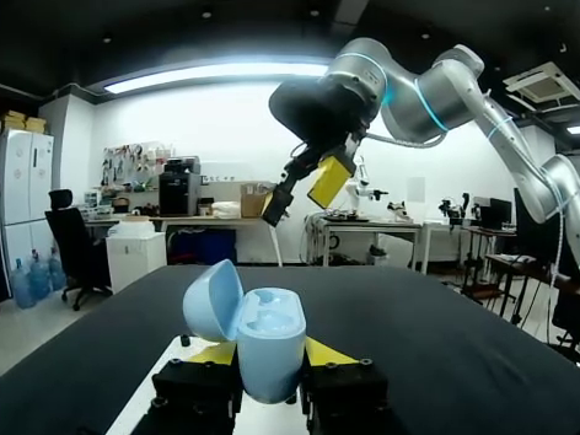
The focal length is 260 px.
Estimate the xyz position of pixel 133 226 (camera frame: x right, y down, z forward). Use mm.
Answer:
(-1322, 54, 1911)

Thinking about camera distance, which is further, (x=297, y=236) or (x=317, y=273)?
(x=297, y=236)

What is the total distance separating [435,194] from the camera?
3.034 meters

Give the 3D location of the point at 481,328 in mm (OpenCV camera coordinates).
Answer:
(300, 161, 292)

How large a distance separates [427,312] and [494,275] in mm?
3338

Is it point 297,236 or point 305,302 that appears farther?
point 297,236

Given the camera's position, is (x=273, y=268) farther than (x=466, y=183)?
No

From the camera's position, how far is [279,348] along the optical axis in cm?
7.8

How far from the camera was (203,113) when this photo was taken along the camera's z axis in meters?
2.955

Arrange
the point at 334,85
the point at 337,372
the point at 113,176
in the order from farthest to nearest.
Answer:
the point at 113,176 → the point at 334,85 → the point at 337,372

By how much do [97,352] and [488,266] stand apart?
3719 mm

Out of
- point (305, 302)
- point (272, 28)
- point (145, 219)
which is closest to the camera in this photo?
point (305, 302)

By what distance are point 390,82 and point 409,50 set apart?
10.311ft

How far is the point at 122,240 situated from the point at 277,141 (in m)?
2.006

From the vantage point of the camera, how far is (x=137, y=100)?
2.917m

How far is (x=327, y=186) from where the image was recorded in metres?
0.211

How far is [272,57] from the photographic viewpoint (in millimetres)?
2511

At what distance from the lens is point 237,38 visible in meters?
2.482

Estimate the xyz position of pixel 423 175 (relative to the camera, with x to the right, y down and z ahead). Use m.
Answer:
(1.727, -0.577, 3.025)

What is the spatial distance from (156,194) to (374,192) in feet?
8.463

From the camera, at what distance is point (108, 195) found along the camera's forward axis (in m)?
2.915

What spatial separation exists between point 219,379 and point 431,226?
2.960 meters

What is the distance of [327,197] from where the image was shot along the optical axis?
0.212 m
